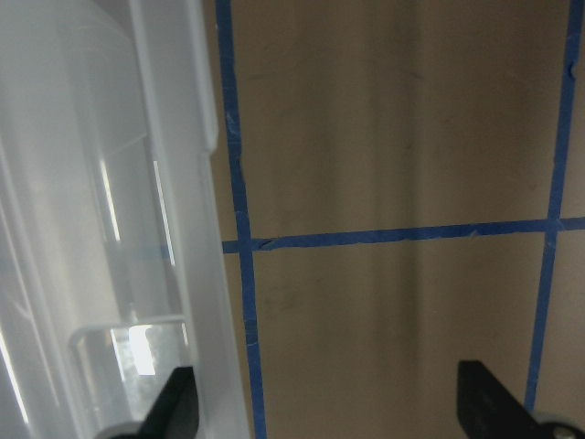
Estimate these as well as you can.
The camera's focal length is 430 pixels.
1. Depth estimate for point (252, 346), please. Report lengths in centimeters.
That's 35 cm.
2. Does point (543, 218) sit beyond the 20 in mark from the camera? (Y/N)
N
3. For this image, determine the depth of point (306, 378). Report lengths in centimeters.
36 cm, roughly.
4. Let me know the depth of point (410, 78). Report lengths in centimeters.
Depth: 29 cm.
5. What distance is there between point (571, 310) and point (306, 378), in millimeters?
It comes to 227 mm.
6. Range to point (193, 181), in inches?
Roughly 5 in.
